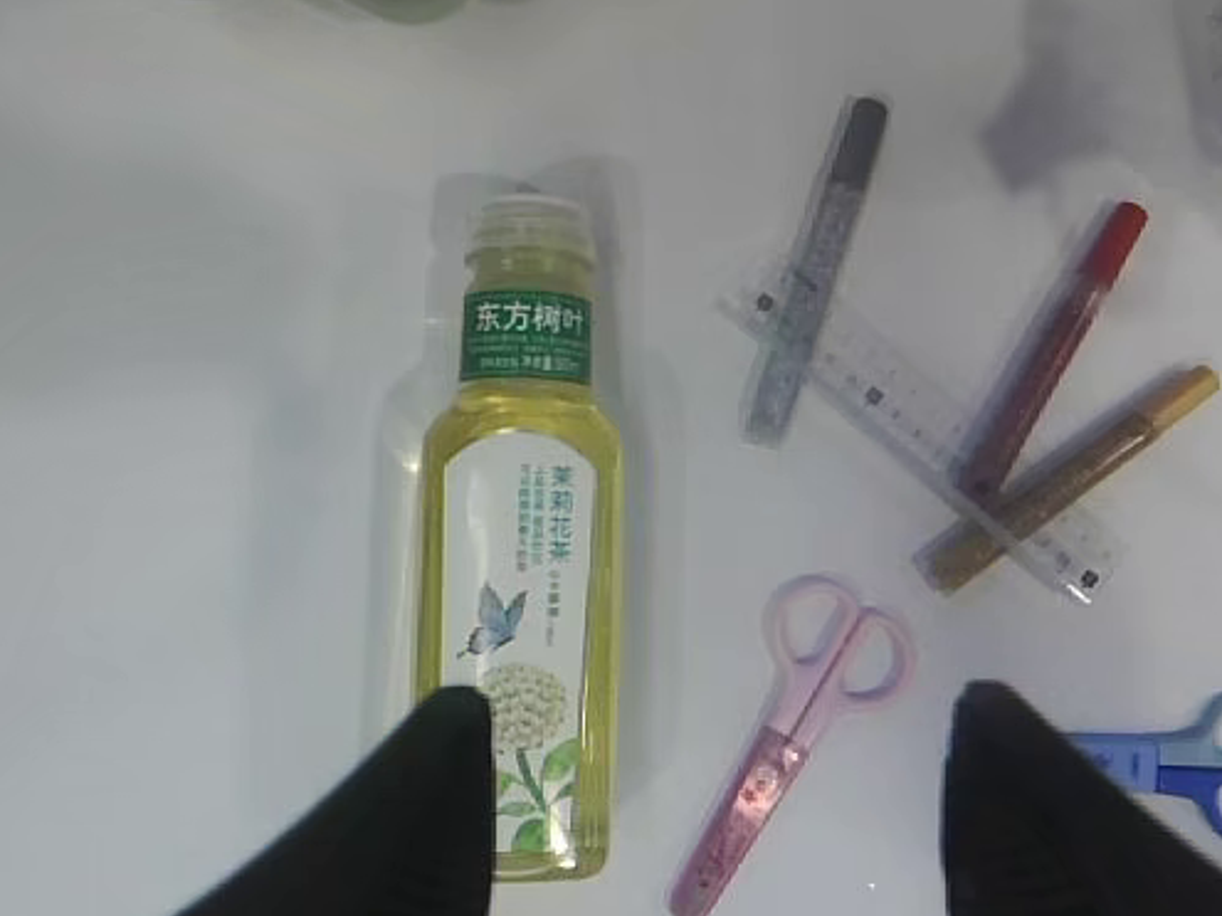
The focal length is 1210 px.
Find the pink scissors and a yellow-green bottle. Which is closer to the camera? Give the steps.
Pink scissors: pixel (815, 692), depth ≈ 42.0 cm
Yellow-green bottle: pixel (519, 574), depth ≈ 34.8 cm
Depths: 34.8 < 42.0
Closer to the camera: yellow-green bottle
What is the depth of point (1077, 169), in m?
0.453
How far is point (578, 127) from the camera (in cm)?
42.6
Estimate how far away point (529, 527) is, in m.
0.350
